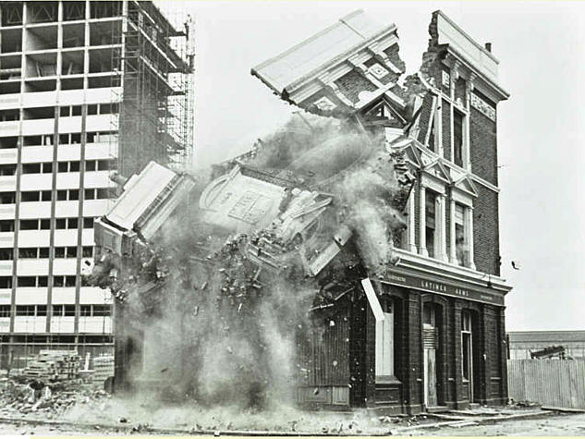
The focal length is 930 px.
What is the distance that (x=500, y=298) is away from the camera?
2008cm

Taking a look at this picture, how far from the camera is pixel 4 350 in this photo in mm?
16482

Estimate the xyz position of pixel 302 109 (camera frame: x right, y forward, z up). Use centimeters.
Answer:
(18, 1620, 192)

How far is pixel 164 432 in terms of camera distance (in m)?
15.3

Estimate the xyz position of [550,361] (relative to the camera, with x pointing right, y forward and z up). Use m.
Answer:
(5.39, 19.39, -2.98)

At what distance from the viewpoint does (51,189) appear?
1717cm

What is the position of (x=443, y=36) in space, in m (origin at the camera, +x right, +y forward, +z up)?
(2.85, 17.55, 3.46)

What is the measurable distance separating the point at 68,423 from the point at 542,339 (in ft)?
31.6

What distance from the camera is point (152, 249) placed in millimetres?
16405

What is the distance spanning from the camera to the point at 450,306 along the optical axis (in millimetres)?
19283

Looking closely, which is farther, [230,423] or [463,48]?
[463,48]

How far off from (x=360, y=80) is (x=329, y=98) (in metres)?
0.70

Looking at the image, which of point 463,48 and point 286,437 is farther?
point 463,48

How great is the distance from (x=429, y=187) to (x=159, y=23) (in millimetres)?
6159

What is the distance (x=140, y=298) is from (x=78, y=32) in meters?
5.14

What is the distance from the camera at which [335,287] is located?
51.9ft

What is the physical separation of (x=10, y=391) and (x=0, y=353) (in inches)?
28.1

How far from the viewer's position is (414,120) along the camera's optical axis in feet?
56.7

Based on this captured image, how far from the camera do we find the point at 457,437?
51.1 ft

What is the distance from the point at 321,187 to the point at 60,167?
505 centimetres
